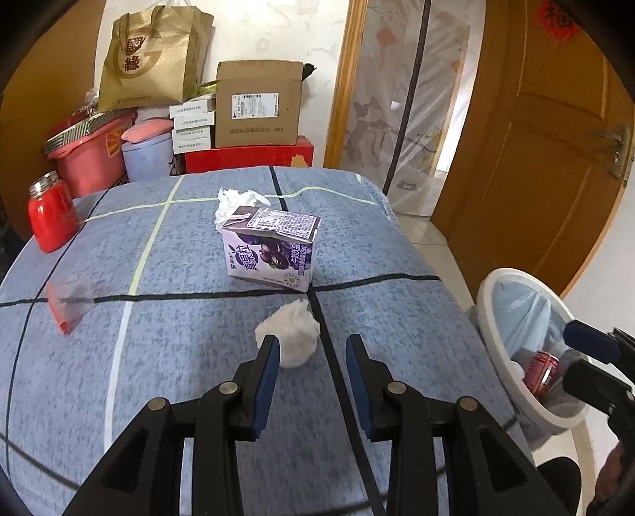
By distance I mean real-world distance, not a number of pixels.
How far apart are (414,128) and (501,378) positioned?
1.297m

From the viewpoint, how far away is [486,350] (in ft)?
0.584

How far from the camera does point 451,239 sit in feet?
4.089

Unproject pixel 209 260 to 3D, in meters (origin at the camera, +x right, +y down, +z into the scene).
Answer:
(-0.097, -0.016, 0.210)

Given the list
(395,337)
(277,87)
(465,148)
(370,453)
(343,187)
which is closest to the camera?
(370,453)

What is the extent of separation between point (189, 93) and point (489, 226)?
125.4 centimetres

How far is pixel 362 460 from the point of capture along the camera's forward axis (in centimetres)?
10.9

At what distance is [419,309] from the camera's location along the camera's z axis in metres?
0.193

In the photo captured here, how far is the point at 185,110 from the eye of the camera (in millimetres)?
481

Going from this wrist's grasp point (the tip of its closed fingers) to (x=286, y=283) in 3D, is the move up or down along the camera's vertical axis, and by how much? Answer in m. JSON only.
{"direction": "up", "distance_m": 0.030}

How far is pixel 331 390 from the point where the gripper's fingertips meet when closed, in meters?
0.039

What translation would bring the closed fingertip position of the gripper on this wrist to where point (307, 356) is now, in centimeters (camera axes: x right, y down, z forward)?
(-0.4, 1.4, 1.6)

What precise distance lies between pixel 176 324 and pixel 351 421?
13.8cm

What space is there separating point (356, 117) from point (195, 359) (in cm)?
120.8

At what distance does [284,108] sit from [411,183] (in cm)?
97.7

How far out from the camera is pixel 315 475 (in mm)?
101

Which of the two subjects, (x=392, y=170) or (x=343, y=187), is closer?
(x=343, y=187)

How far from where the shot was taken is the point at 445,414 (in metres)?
0.065

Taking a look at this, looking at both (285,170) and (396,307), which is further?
(285,170)

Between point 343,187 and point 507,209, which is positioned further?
point 507,209

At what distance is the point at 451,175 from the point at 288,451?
60.34 inches

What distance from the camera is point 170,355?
0.458ft

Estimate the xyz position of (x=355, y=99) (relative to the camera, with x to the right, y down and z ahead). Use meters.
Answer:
(0.188, -0.834, 0.908)

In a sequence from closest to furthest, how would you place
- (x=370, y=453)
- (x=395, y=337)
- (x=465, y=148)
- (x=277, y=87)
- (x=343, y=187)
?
(x=370, y=453)
(x=395, y=337)
(x=343, y=187)
(x=277, y=87)
(x=465, y=148)

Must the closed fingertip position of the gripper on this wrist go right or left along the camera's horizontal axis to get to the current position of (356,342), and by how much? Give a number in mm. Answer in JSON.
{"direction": "right", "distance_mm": 19}

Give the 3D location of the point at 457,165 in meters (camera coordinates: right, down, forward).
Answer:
(0.827, -0.648, 1.131)

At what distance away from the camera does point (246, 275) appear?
0.639ft
